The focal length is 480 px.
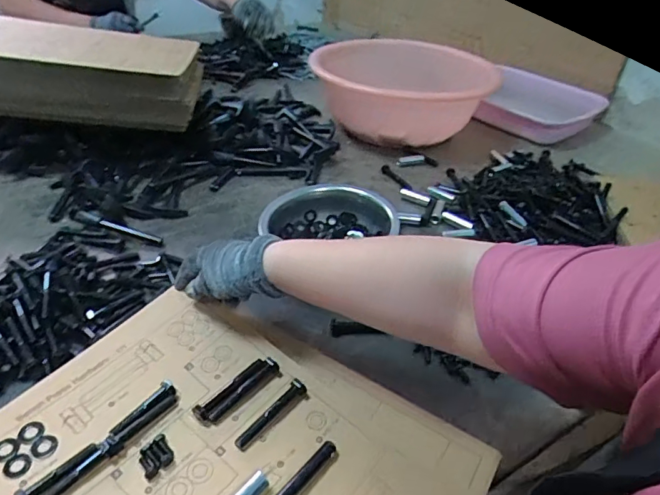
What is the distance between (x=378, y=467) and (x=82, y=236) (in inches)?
20.12

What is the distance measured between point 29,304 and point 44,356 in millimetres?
59

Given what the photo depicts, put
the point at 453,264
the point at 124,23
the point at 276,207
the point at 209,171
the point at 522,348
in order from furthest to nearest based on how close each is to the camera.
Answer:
1. the point at 124,23
2. the point at 209,171
3. the point at 276,207
4. the point at 453,264
5. the point at 522,348

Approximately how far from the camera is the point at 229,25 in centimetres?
145.0

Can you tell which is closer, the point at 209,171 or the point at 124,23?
the point at 209,171

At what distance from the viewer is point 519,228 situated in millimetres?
731

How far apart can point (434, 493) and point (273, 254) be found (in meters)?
0.237

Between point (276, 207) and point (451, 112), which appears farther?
point (451, 112)

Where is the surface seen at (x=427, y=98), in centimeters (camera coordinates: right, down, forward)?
(16.8, -25.6, 82.4)

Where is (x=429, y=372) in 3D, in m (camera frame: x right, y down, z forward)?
(0.107, 0.135, 0.516)

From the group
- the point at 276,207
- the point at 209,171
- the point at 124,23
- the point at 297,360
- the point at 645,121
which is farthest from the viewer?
the point at 124,23

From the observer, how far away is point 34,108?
2.441 feet

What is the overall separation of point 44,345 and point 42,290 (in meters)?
0.059

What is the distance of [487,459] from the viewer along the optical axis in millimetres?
403

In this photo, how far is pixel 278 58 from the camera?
1311 millimetres

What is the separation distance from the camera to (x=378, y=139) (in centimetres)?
95.7

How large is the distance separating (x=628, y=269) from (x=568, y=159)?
2.709 ft

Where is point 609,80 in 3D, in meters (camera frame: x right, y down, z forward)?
(0.644, -0.384, 1.107)

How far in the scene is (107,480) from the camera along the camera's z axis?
0.374 metres

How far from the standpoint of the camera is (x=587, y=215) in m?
0.764

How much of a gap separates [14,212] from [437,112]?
0.720 meters

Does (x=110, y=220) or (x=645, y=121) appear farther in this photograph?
(x=645, y=121)

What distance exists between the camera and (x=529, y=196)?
77.2 centimetres
